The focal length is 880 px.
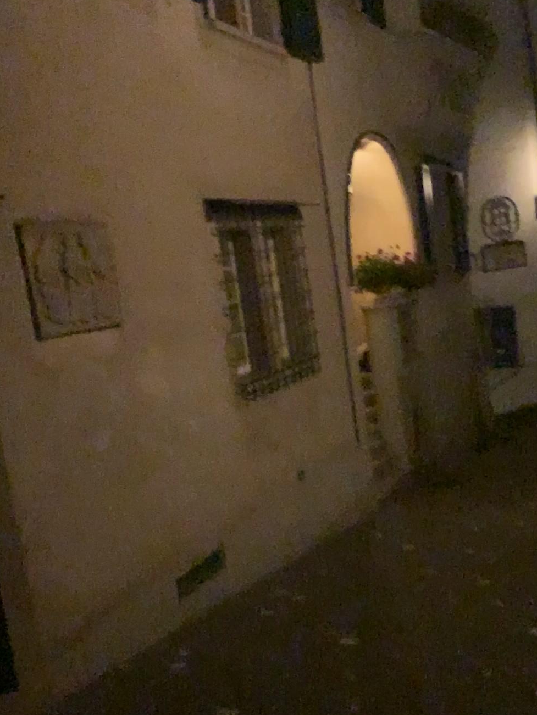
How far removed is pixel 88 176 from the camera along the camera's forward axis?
500 centimetres

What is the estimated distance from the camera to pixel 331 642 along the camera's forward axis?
4.83 m

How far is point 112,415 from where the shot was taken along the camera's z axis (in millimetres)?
4964

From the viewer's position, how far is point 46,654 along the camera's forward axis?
437 centimetres

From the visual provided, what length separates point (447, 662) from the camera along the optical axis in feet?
14.6

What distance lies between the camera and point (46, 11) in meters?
4.83

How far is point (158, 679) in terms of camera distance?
4462 mm
